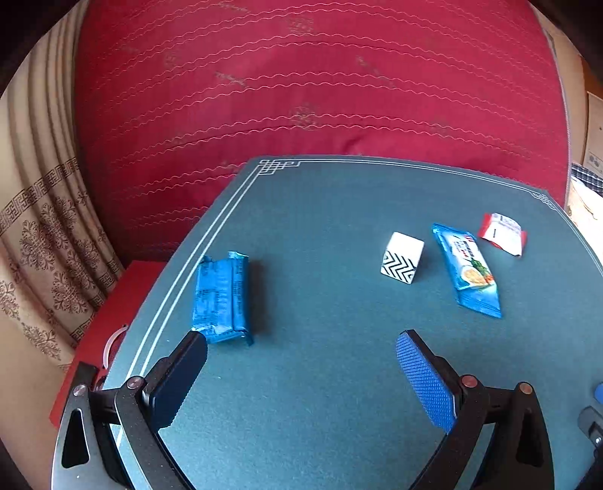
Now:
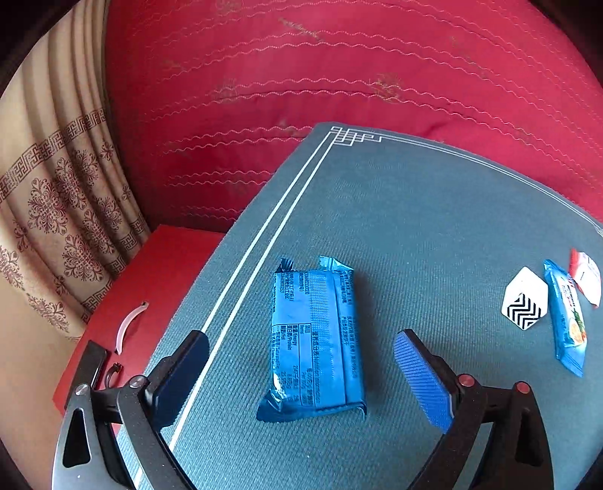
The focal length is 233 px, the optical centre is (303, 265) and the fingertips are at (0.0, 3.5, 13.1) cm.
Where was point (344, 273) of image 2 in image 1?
[240, 258]
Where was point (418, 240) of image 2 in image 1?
[314, 231]
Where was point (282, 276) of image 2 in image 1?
[202, 265]
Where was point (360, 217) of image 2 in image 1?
[270, 224]
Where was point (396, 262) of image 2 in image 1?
[291, 250]
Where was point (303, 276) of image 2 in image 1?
[214, 263]
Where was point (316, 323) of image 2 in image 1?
[218, 286]
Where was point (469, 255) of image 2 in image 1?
[358, 235]
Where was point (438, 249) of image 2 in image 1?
[330, 234]
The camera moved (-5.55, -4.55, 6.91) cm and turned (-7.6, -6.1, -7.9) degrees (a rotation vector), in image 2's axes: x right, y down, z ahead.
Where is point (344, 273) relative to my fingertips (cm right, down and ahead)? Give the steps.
Match in image 1: (240, 258)
Lens distortion: small
Without the rotation = (240, 258) rotated by (7.6, 6.1, 7.9) degrees = (269, 220)
Shift in x = 269 - 344 = -75 px
Pixels from centre = 269 - 303 = -34 px
Depth = (focal length × move right - pixels from centre × move ahead) / shift = (233 × (-5.55) - (-34) × 6.91) / (-75) = (-1293.15 - (-234.94)) / (-75) = -1058.21 / (-75) = 14.1 cm
Right of the camera = (x - centre x) × depth / focal length = (344 - 303) × 14.1 / 233 = 2.5 cm
Down from the camera = (y - centre y) × depth / focal length = (273 - 265) × 14.1 / 233 = 0.5 cm
From the fingertips = (right, down, depth) - fingertips = (2.5, 0.5, 14.1) - (0.0, 3.5, 13.1) = (2.5, -3.0, 1.0) cm
Would the fingertips close on that exact spot? no
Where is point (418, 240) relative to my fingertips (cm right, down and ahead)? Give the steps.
Match in image 1: (314, 231)
Lens distortion: too large to triangulate
Depth ≈ 18.1 cm
Right of the camera ≈ 9.8 cm
Down from the camera ≈ -2.2 cm
From the fingertips = (right, down, depth) - fingertips = (9.8, -2.2, 18.1) - (0.0, 3.5, 13.1) = (9.8, -5.7, 5.0) cm
Would the fingertips close on that exact spot? no
